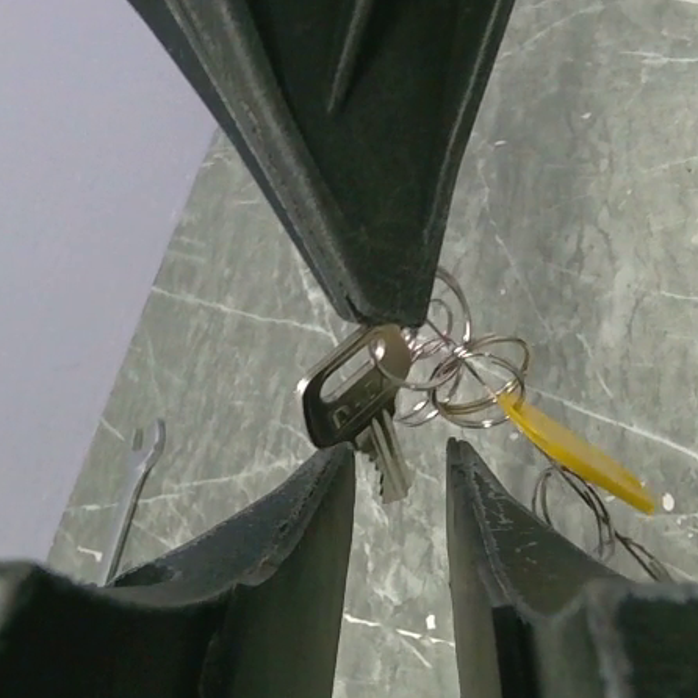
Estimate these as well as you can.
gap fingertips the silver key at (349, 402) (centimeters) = 3
